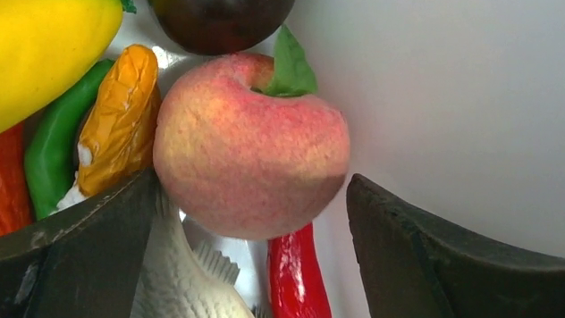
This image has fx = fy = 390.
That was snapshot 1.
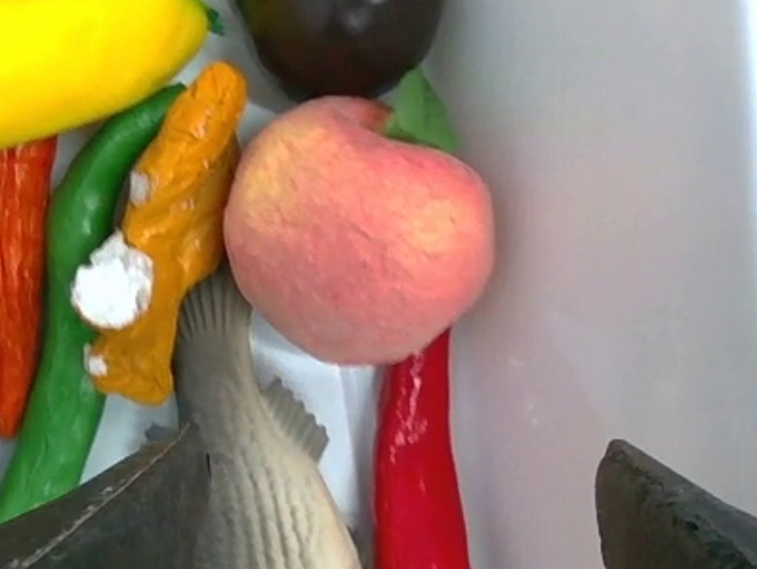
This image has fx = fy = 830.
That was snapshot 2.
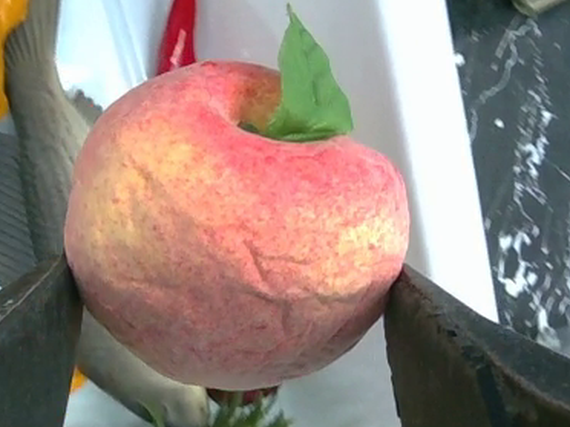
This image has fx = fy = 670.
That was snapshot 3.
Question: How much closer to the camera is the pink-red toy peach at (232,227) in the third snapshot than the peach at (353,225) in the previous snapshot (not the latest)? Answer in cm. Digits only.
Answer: 8.4

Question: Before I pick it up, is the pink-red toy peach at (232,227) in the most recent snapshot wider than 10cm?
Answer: No.

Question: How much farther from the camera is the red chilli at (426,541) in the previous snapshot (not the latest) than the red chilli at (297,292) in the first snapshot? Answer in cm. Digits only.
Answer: 6.6

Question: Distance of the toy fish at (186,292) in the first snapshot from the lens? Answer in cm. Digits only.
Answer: 16.7

